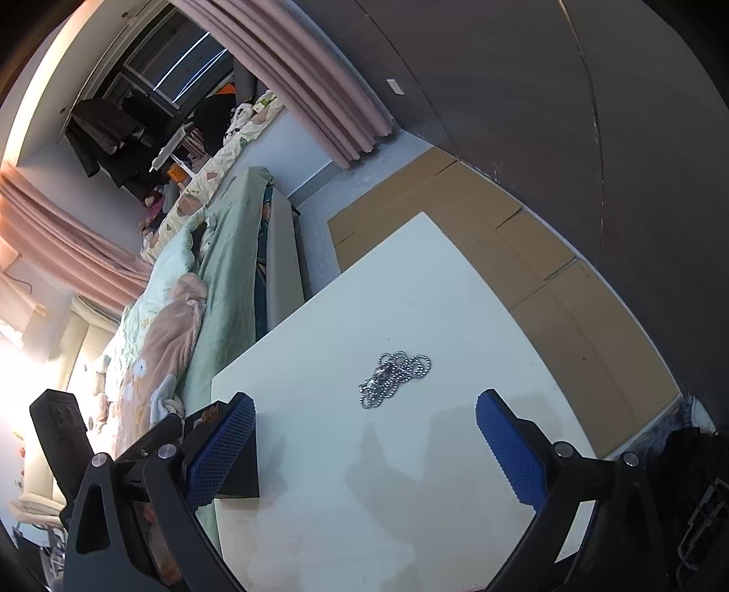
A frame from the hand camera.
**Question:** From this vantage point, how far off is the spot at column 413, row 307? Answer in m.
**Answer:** It's about 0.272 m away.

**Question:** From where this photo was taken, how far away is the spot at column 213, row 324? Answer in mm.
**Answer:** The camera is 589 mm from the spot at column 213, row 324.

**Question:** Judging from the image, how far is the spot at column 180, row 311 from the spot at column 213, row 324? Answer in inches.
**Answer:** 5.8 in or so.

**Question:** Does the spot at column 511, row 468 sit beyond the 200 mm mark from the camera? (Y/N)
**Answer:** N.

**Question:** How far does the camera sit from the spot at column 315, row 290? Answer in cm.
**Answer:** The spot at column 315, row 290 sits about 117.8 cm away.

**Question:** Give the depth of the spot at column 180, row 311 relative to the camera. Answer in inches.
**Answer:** Around 24.9 in.

